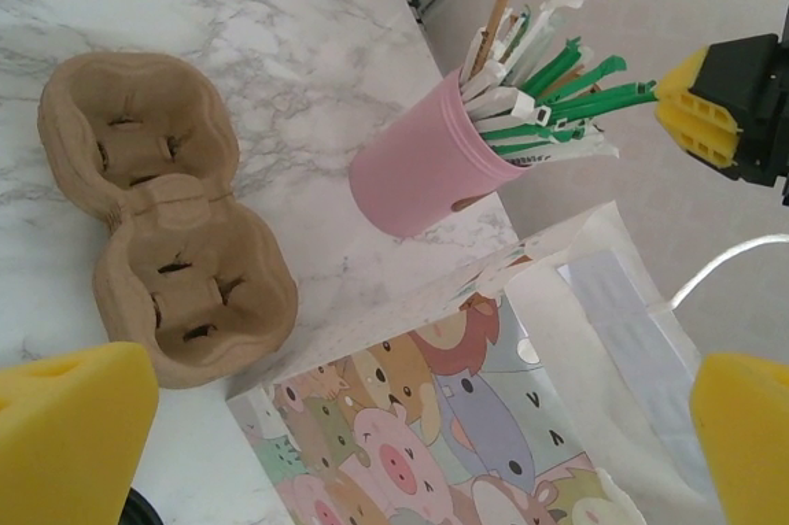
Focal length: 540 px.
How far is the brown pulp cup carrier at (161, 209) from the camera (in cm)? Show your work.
Actual span ≈ 21.2 cm
Edge pixels: (101, 54), (226, 373)
Span in pixels = √((226 - 101)² + (373 - 54)²) = 343 px
Distance from the camera = focal length × actual span / span in pixels = 540 × 21.2 / 343 = 33.4 cm
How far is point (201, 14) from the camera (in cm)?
49.8
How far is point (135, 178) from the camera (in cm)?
35.8
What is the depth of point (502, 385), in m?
0.20
